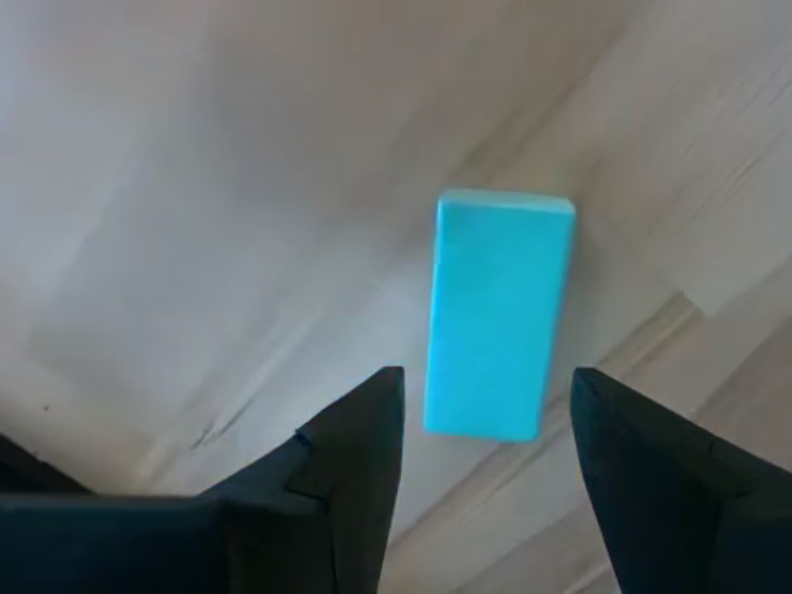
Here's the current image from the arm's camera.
> Is the teal brick at pixel (492,314) at a distance of less than 4 centimetres from the tips of the gripper fingers? Write 1 for yes and 0 for no.
1
